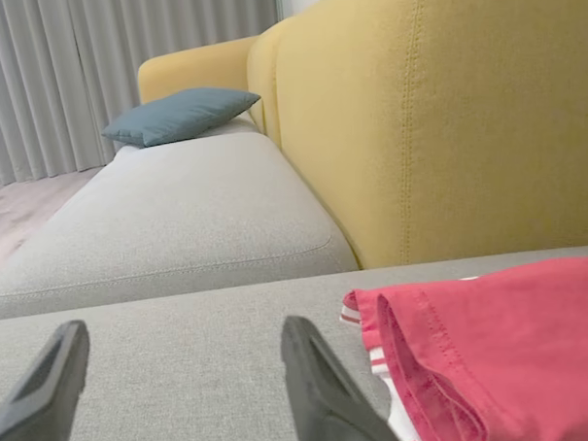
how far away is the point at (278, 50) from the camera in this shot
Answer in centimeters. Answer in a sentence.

In this image, the depth of the point at (278, 50) is roughly 159.9 cm.

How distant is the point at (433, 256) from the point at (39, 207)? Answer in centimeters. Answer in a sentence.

The point at (433, 256) lies at a distance from the point at (39, 207) of about 257.1 cm.

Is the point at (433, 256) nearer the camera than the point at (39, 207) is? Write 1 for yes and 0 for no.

1

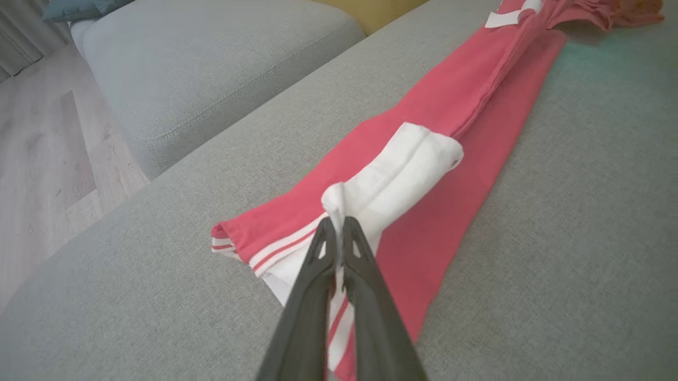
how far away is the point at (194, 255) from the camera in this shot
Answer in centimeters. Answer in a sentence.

In this image, the depth of the point at (194, 255) is roughly 23.5 cm.

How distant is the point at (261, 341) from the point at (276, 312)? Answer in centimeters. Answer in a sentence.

The point at (261, 341) lies at a distance from the point at (276, 312) of about 2.1 cm.

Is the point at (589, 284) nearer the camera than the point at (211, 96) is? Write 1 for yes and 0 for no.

1

